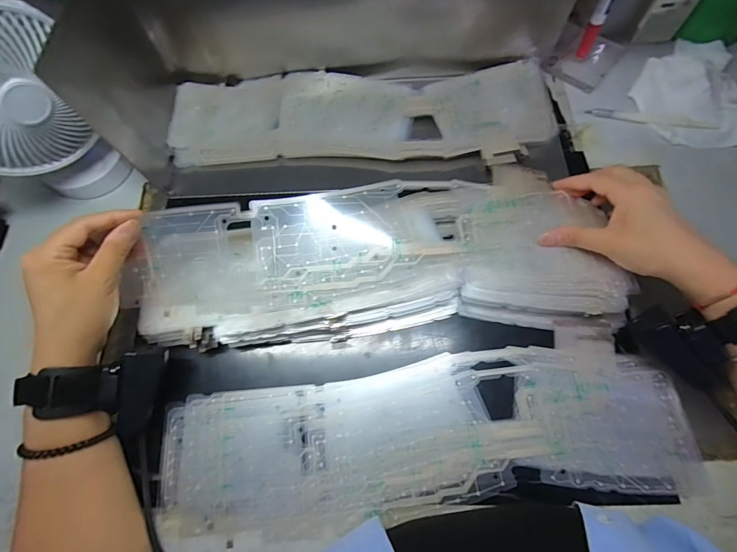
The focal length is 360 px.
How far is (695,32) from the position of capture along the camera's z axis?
44.8cm

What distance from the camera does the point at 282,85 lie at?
1.498 feet

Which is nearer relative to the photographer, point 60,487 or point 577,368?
point 60,487

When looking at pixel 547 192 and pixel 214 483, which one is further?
pixel 547 192

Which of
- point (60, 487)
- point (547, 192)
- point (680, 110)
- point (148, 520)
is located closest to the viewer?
point (60, 487)

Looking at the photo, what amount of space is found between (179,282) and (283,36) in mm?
320

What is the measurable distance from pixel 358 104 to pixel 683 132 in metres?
0.387

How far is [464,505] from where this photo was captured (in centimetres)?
30.2

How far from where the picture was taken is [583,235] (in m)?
0.328

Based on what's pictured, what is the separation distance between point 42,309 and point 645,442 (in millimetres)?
503

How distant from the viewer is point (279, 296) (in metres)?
0.331

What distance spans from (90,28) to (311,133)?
220mm

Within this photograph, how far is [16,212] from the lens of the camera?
0.427 metres

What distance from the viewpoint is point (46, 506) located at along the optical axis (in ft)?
0.846

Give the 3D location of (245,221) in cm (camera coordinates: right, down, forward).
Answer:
(-11.4, -5.1, 33.0)

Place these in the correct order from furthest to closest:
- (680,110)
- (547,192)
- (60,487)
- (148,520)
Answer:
(680,110), (547,192), (148,520), (60,487)

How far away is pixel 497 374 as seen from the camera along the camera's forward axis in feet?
1.106

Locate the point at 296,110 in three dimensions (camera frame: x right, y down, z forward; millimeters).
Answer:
(-88, -203, 440)

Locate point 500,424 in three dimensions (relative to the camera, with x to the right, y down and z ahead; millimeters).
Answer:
(118, 134, 322)

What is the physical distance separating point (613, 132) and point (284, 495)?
531 millimetres

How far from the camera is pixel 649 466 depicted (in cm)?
30.4

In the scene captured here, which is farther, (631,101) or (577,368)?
(631,101)

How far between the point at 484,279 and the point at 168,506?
0.348 metres
